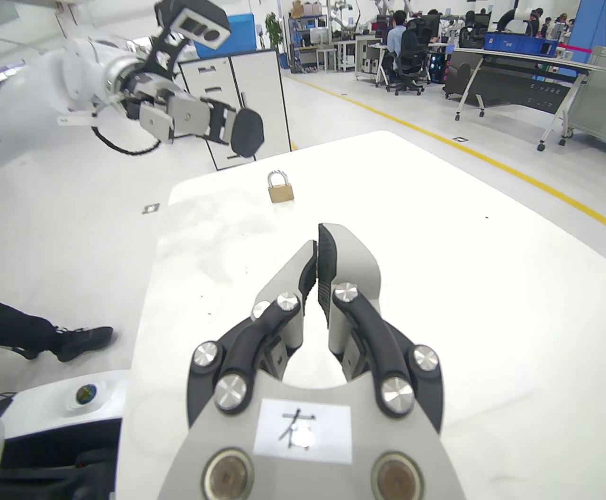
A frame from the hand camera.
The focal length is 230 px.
The scene depth at point (436, 195) is 0.4m.
Along the camera's viewing axis, point (109, 213) is 2.0m out.
Given point (297, 56) and point (478, 240), the farther one from the lens is point (297, 56).
